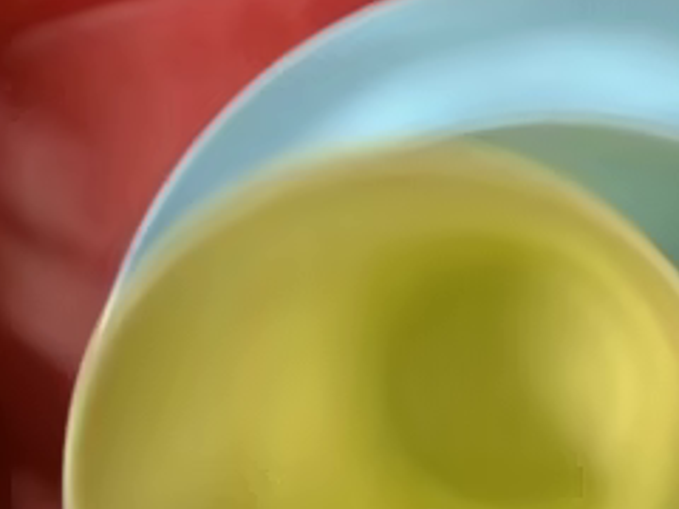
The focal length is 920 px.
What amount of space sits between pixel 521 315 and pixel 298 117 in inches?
2.50

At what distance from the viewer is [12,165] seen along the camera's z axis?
0.230 m

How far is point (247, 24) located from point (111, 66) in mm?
33

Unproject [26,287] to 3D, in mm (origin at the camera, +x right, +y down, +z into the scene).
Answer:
(-68, 7, 228)

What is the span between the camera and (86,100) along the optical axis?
224 millimetres

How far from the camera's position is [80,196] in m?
0.224

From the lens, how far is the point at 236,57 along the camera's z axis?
0.691 ft

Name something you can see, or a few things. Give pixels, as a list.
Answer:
- yellow cup (389, 352)

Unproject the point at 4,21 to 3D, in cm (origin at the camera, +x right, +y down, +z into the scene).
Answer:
(-7.2, -5.2, 22.6)

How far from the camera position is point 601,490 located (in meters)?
0.162

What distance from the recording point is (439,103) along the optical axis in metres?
0.188

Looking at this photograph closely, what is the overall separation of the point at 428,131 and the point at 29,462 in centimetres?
11.8

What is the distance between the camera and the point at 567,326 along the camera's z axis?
0.165 m

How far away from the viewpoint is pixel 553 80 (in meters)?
0.179

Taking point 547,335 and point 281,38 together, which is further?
point 281,38

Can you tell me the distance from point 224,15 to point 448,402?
0.100 meters
